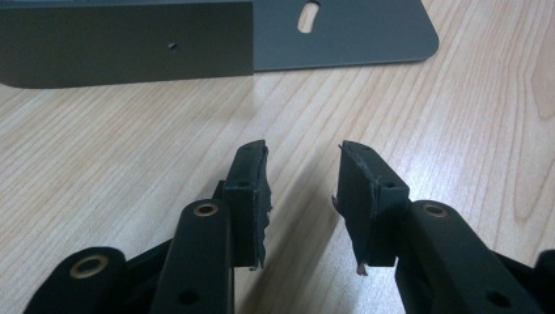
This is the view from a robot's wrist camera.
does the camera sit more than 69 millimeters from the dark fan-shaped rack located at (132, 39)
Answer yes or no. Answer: Yes
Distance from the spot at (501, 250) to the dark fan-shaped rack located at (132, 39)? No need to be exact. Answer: 17 centimeters
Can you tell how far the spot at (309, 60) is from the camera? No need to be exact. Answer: 14 centimeters
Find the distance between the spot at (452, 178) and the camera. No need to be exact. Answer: 12 centimeters
